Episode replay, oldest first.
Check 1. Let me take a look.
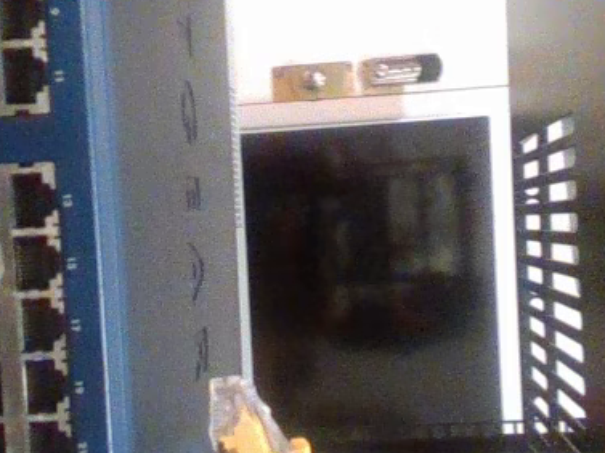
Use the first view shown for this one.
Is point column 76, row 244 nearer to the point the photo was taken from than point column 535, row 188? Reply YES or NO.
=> YES
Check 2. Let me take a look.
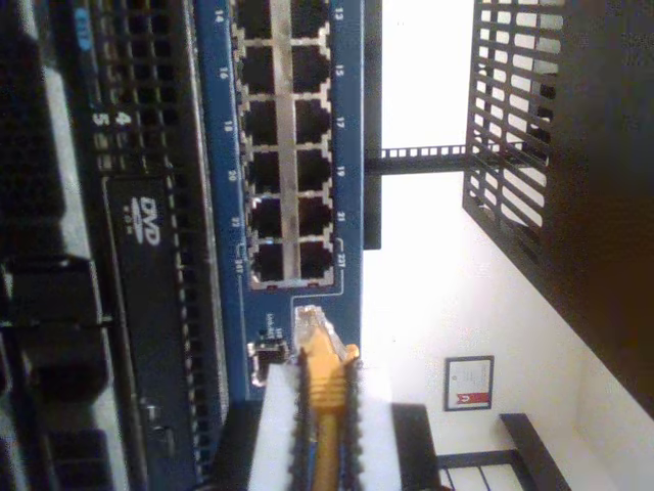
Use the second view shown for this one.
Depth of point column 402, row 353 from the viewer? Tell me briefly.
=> Somewhere near 395.3 centimetres.
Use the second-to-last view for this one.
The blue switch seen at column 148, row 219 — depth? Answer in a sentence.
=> It's about 26.6 centimetres away.
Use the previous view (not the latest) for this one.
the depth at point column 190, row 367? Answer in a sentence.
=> The camera is 31.3 centimetres from point column 190, row 367.
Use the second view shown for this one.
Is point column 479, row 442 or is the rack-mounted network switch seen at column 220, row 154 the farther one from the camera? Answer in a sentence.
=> It would be point column 479, row 442.
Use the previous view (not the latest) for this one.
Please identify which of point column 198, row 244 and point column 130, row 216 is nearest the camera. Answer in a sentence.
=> Point column 130, row 216 is nearer the lens.
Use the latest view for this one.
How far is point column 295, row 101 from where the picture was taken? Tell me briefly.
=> Somewhere near 17.2 centimetres.
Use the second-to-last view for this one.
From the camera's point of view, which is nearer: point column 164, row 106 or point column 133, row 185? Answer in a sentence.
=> Point column 133, row 185 is nearer the lens.
